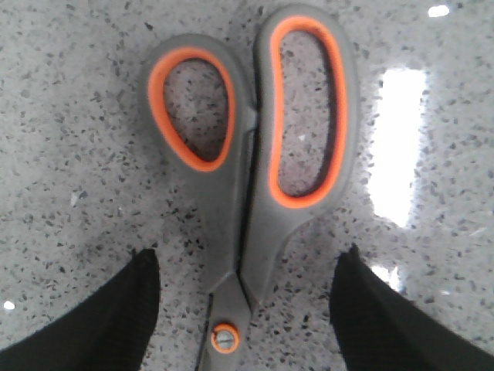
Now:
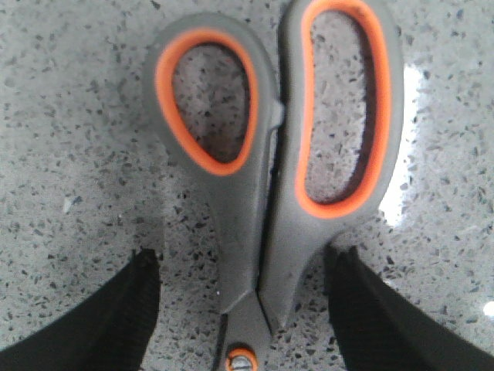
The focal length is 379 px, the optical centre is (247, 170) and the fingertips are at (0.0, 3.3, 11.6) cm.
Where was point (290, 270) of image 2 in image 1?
[265, 254]
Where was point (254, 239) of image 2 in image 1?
[234, 227]
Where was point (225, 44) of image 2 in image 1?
[207, 59]
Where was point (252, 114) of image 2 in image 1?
[231, 118]
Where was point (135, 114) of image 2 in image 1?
[132, 120]
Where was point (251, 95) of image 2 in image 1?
[229, 102]
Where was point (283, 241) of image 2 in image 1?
[259, 229]
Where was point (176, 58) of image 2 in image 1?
[166, 71]
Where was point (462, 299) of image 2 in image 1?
[420, 281]
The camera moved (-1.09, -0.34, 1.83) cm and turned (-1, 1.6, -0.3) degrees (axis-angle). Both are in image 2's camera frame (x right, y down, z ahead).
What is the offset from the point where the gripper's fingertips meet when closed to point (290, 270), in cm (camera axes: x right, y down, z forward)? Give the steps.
Match in image 1: (265, 254)
Lens distortion: small
Corrected for the turn = (265, 254) rotated by (1, -1.6, 0.3) degrees = (254, 247)
Parallax in x = 254 - 290 = -36 px
Pixels from centre = 254 - 247 = 7 px
Depth = (focal length * move right - pixels from centre * move ahead) / parallax = (379 * (-1.09) - 7 * 1.83) / (-36) = (-413.11 - 12.81) / (-36) = -425.92 / (-36) = 11.8 cm
Right of the camera = (x - centre x) * depth / focal length = (290 - 247) * 11.8 / 379 = 1.3 cm
Down from the camera = (y - centre y) * depth / focal length = (270 - 170) * 11.8 / 379 = 3.1 cm
Offset = (right, down, depth) - fingertips = (1.3, 3.1, 11.8) - (0.0, 3.3, 11.6) = (1.3, -0.2, 0.2) cm
Between the fingers? yes
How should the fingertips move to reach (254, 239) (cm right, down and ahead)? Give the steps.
Match in image 1: (234, 227)
Lens distortion: small
Corrected for the turn = (234, 227) rotated by (1, -1.6, 0.3) degrees = (223, 220)
Parallax in x = 223 - 254 = -31 px
Pixels from centre = 223 - 247 = -24 px
Depth = (focal length * move right - pixels from centre * move ahead) / parallax = (379 * (-1.09) - (-24) * 1.83) / (-31) = (-413.11 - (-43.92)) / (-31) = -369.19 / (-31) = 11.9 cm
Right of the camera = (x - centre x) * depth / focal length = (254 - 247) * 11.9 / 379 = 0.2 cm
Down from the camera = (y - centre y) * depth / focal length = (239 - 170) * 11.9 / 379 = 2.2 cm
Offset = (right, down, depth) - fingertips = (0.2, 2.2, 11.9) - (0.0, 3.3, 11.6) = (0.2, -1.1, 0.3) cm
Between the fingers? maybe
